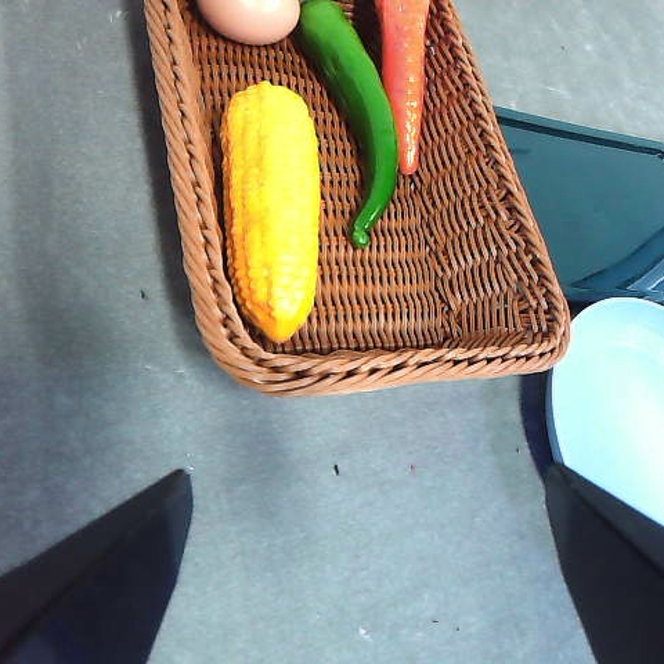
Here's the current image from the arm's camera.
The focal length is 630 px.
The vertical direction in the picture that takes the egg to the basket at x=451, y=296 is down.
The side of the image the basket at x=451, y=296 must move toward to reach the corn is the left.
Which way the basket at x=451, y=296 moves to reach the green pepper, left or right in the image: left.
